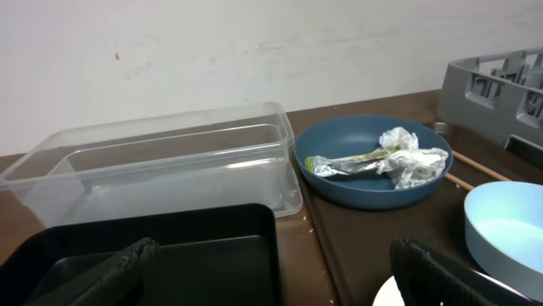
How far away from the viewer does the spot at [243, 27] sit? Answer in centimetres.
Approximately 53.0 centimetres
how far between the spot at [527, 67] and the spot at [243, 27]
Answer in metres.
Approximately 0.559 metres
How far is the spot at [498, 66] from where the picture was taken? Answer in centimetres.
Approximately 52.8 centimetres
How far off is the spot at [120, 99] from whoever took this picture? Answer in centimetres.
Approximately 56.1 centimetres
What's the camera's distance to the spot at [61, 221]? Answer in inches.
Approximately 12.5 inches
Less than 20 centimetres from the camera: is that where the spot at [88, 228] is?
No
